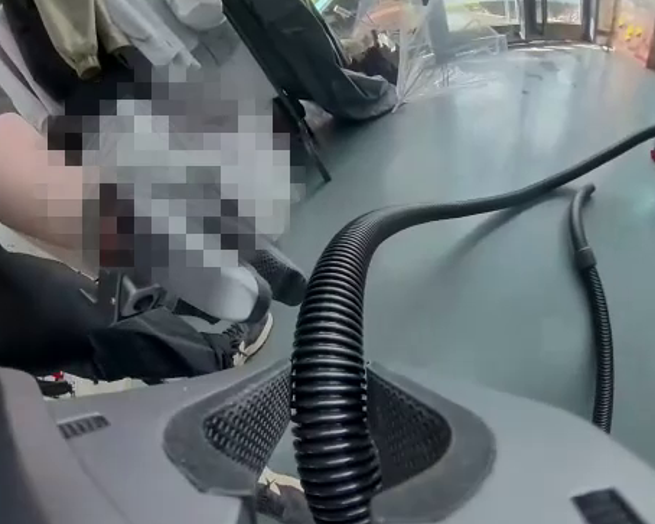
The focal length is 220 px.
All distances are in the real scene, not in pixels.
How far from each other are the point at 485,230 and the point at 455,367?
0.351 metres

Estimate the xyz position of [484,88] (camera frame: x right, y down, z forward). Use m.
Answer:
(0.747, -0.830, 0.733)

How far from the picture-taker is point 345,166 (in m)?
0.794

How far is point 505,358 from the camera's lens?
0.362m

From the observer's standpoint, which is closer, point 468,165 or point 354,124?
point 468,165

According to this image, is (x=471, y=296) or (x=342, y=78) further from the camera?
(x=342, y=78)

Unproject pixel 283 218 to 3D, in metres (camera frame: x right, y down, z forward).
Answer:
(-0.163, -0.160, 0.790)

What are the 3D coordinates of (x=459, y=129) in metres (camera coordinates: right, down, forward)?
(0.501, -0.505, 0.673)

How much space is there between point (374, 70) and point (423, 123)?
0.475 metres

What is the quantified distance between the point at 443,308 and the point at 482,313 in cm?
9.1

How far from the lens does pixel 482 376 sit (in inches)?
14.59

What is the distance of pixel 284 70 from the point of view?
64.4 cm

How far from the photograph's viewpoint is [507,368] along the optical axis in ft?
1.154

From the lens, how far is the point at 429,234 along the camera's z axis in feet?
1.835

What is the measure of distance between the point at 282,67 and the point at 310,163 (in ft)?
1.327

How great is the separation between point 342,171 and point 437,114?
490 mm

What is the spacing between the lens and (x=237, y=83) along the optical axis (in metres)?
0.790

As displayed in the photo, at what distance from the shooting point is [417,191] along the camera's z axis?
616mm

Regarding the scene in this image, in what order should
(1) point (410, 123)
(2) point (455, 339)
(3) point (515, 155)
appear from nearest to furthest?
1. (2) point (455, 339)
2. (3) point (515, 155)
3. (1) point (410, 123)

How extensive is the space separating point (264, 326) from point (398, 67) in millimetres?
1293

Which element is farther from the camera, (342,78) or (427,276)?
(342,78)

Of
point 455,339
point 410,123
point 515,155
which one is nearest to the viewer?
point 455,339

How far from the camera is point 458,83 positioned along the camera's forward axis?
2.672 ft
